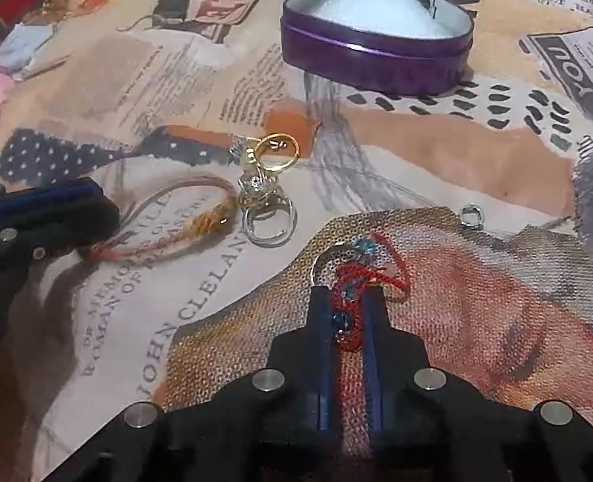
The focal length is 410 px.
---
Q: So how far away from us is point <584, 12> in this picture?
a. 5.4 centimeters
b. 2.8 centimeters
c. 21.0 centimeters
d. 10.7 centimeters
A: c. 21.0 centimeters
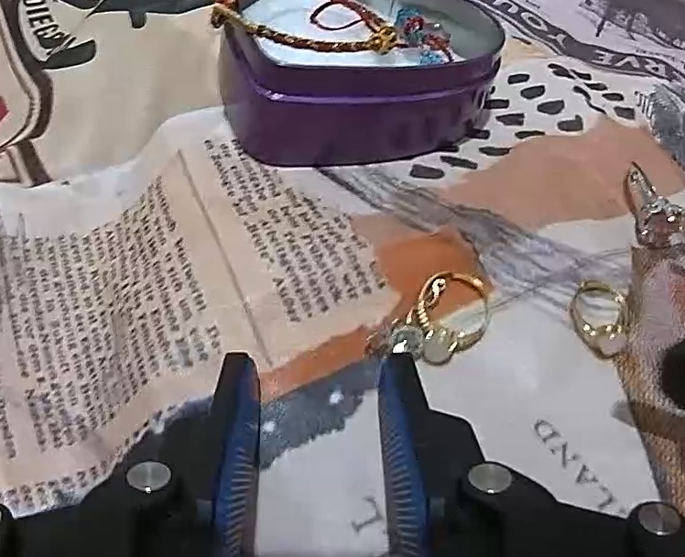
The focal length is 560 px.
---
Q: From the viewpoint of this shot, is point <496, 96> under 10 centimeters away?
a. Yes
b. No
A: b. No
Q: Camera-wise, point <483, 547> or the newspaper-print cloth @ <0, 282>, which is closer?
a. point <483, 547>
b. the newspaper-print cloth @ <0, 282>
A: a. point <483, 547>
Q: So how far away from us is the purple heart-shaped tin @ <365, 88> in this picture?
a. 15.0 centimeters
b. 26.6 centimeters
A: a. 15.0 centimeters
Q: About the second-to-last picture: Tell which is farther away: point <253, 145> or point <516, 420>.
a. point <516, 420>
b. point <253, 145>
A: b. point <253, 145>
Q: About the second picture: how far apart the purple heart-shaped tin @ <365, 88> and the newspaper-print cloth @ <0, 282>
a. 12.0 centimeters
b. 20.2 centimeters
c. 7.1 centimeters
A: a. 12.0 centimeters
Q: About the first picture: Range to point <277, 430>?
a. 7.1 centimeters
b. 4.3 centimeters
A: a. 7.1 centimeters
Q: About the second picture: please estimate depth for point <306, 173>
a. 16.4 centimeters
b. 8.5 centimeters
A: a. 16.4 centimeters
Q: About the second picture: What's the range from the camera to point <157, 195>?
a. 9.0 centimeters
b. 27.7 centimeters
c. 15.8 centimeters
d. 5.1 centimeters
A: c. 15.8 centimeters
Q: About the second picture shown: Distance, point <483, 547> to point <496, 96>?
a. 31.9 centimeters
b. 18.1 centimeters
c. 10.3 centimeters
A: b. 18.1 centimeters
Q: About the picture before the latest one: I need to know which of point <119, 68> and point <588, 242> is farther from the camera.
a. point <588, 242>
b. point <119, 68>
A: b. point <119, 68>
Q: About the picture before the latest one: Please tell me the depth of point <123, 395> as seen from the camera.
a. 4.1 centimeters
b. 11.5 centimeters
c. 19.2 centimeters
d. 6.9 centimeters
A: b. 11.5 centimeters
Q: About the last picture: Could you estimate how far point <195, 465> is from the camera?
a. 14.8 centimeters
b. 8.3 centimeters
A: b. 8.3 centimeters
